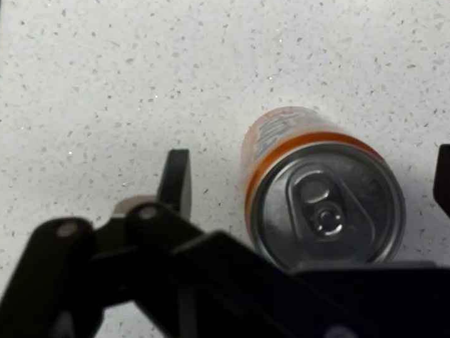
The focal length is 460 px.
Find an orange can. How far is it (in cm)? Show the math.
Location: (325, 199)
Edge pixels: (244, 191), (396, 180)
Span in pixels = √((396 - 244)² + (191 - 180)²) = 152 px
True span ≈ 5.2 cm
Distance from the camera = focal length × true span / span in pixels = 460 × 5.2 / 152 = 15.7 cm
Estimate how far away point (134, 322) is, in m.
0.270
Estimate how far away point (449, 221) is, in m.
0.264
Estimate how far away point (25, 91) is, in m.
0.255
